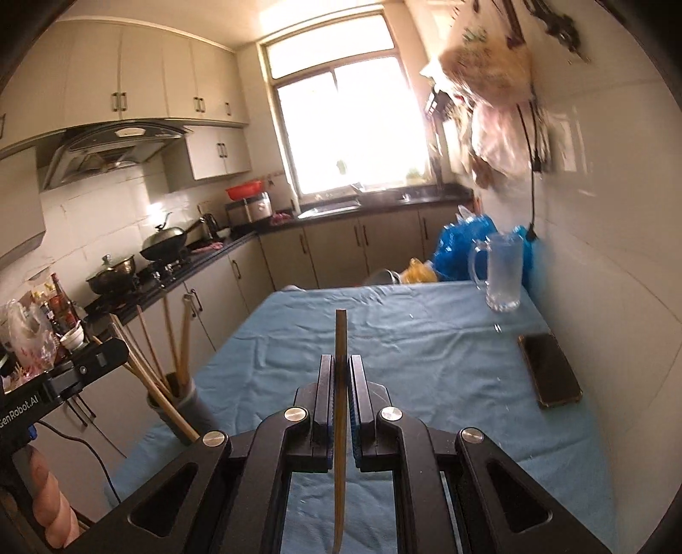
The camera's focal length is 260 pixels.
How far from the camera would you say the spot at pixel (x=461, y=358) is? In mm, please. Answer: 393 millimetres
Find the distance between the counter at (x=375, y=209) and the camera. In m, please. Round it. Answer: 1.49 metres
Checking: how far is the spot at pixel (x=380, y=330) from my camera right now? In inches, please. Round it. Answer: 20 inches
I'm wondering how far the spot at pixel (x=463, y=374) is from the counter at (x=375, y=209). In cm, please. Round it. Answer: 129 centimetres
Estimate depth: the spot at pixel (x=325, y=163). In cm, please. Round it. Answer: 204 centimetres
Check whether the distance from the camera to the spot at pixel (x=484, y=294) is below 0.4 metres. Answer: No
